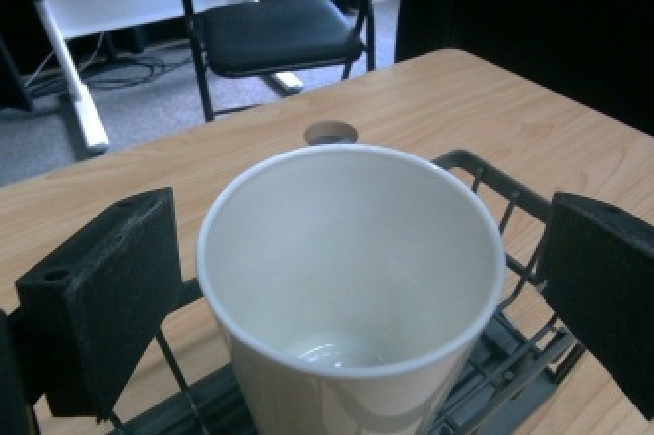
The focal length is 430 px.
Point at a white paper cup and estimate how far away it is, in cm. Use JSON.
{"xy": [349, 288], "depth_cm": 15.0}
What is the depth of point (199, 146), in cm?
38.2
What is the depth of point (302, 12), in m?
1.062
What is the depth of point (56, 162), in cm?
131.1
